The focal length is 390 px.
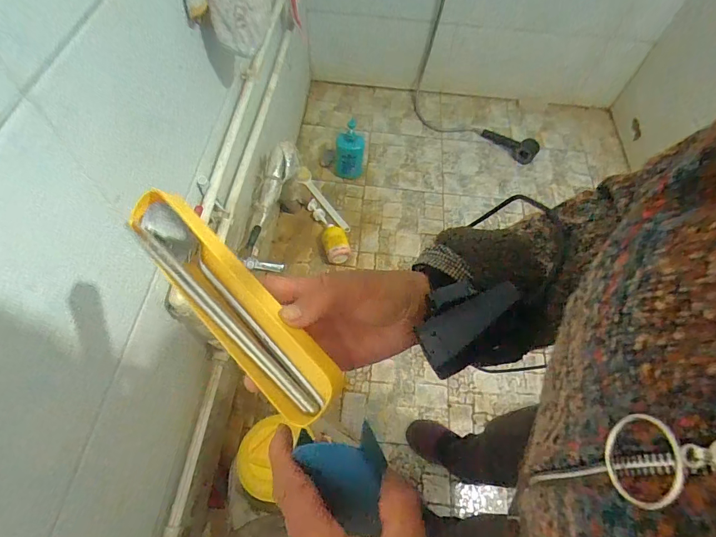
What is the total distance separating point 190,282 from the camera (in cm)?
26.5

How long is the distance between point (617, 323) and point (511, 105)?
2.135 metres

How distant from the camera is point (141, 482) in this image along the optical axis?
0.704 m

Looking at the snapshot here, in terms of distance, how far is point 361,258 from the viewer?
4.680 ft

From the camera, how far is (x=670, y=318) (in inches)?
5.09

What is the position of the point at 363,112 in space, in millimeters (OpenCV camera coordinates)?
(29, -855, 2162)

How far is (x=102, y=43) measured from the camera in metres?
0.513

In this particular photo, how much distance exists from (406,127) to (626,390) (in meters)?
1.932

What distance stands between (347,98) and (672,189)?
83.37 inches

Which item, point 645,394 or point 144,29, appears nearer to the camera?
point 645,394

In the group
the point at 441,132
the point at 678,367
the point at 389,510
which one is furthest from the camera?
the point at 441,132

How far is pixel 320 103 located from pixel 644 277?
2.072m

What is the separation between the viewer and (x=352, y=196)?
159.1 cm

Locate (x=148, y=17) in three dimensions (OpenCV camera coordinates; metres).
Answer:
(-0.299, -0.358, 0.562)

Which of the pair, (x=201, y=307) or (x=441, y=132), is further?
(x=441, y=132)

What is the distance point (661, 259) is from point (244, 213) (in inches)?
39.31

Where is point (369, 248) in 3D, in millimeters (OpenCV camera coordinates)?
(44, -72, 1448)

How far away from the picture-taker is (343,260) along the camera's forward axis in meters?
1.368

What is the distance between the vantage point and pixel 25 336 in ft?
2.033

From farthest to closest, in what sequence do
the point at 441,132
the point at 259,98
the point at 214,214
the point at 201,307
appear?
the point at 441,132
the point at 259,98
the point at 214,214
the point at 201,307

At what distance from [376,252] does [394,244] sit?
7.8 centimetres

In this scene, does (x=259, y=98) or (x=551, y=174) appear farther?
(x=551, y=174)

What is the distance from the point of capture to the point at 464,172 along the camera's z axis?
67.31 inches
